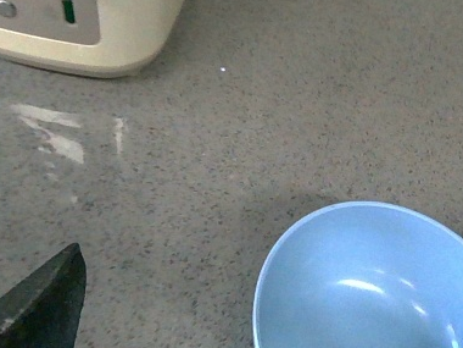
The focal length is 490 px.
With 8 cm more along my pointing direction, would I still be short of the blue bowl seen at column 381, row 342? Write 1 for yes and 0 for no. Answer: 1
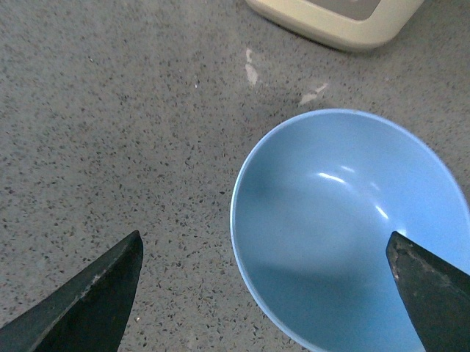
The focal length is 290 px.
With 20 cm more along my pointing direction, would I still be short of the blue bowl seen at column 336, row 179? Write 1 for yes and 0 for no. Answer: 0
